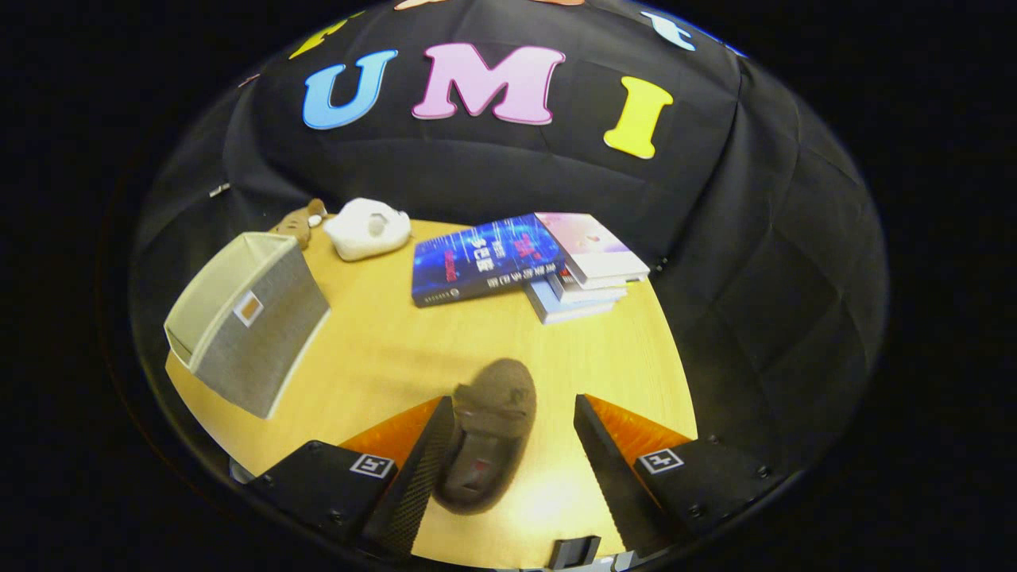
Based on the photo, the length of the blue book near (478, 260) is estimated at 0.262m.
Between the blue book near (478, 260) and the small plush toy near (302, 219), the one more in the foreground is the blue book.
The real-world distance between the blue book near (478, 260) and the small plush toy near (302, 219) is approximately 0.572m.
